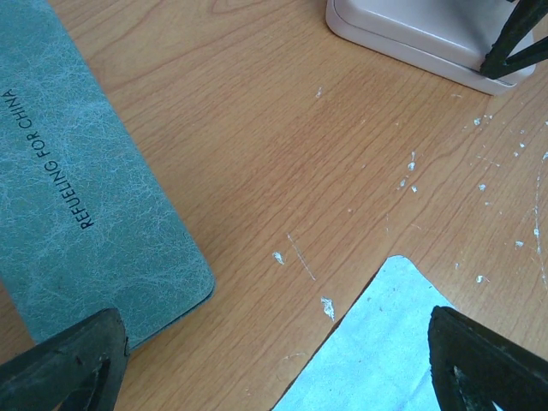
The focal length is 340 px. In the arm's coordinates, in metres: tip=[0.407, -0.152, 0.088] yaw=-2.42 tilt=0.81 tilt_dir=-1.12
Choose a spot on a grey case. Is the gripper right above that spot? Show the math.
Grey case: pixel (77, 197)
Going straight down, the gripper lands at: (233, 327)
Offset right in the image: about -0.070 m
Offset up in the image: about 0.048 m
Image right, in the arm's axes = (cos(yaw), sin(yaw)) = (cos(-2.42), sin(-2.42)) = (-0.751, -0.661)
Image up, in the arm's axes = (-sin(yaw), cos(yaw)) = (0.661, -0.751)
Move = offset right * image right + offset up * image up = -0.070 * (-0.751, -0.661) + 0.048 * (0.661, -0.751) = (0.084, 0.010) m
Goal = tip + move = (0.407, -0.152) + (0.084, 0.010) = (0.491, -0.142) m
Length of the move = sqrt(0.084^2 + 0.010^2) = 0.085 m
Lined up (within 0.02 m)? 0.085 >= 0.02, so no
